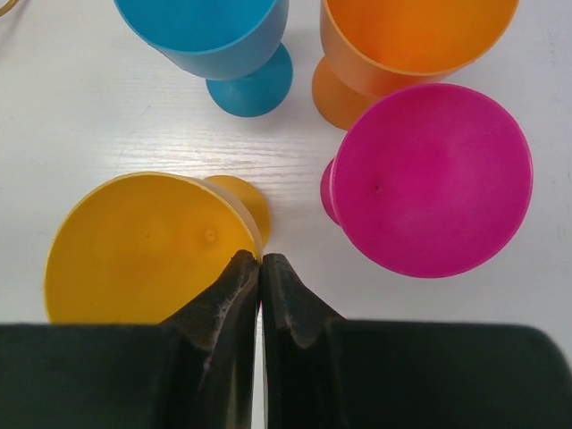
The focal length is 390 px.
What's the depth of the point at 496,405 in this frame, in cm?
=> 3.1 centimetres
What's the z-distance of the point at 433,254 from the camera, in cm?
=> 19.4 centimetres
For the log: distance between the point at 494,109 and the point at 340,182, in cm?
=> 7.1 centimetres
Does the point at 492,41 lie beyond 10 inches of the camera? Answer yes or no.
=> No
